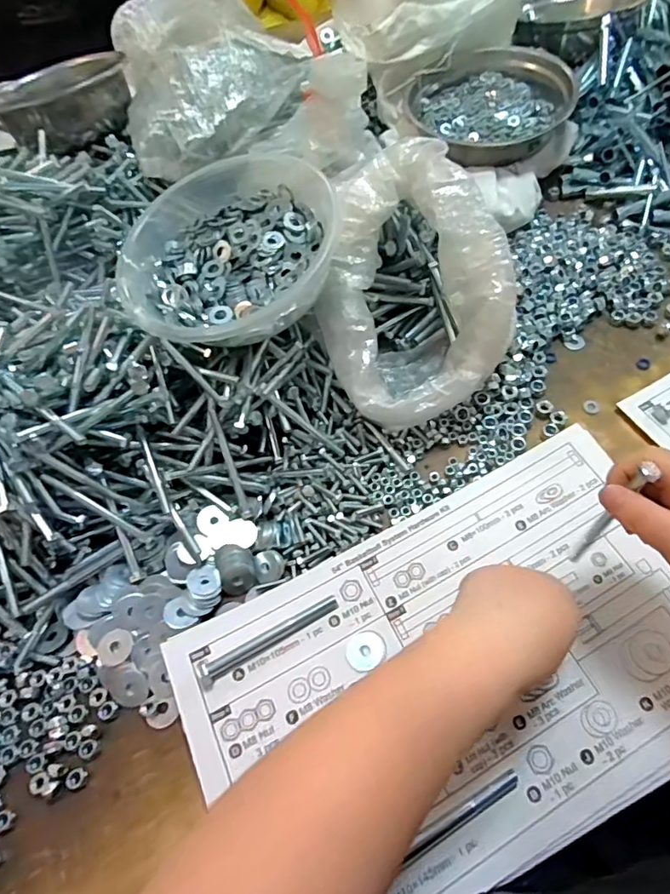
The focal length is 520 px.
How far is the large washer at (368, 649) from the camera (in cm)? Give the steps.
Endpoints: (365, 631), (365, 673)
Physical span ≈ 3.2 cm
Apparent span = 673 - 631 = 42 px
Depth = focal length * physical span / apparent span = 520 * 3.2 / 42 = 39.6 cm
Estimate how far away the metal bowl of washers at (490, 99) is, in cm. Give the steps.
Endpoints: (402, 107), (576, 107)
Physical span ≈ 22.9 cm
Apparent span = 576 - 402 = 174 px
Depth = focal length * physical span / apparent span = 520 * 22.9 / 174 = 68.4 cm
